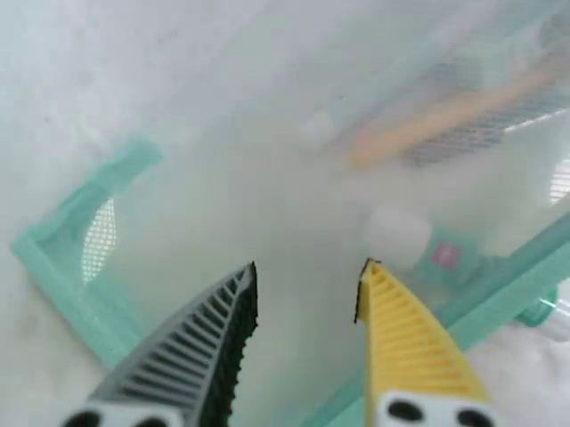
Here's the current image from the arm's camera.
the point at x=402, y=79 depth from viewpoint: 6.5 in
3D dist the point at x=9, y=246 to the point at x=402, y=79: 6.9 in
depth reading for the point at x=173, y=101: 6.6 in
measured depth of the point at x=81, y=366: 6.3 in
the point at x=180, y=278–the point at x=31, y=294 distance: 2.4 in
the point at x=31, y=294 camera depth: 6.5 in
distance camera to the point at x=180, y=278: 6.4 in
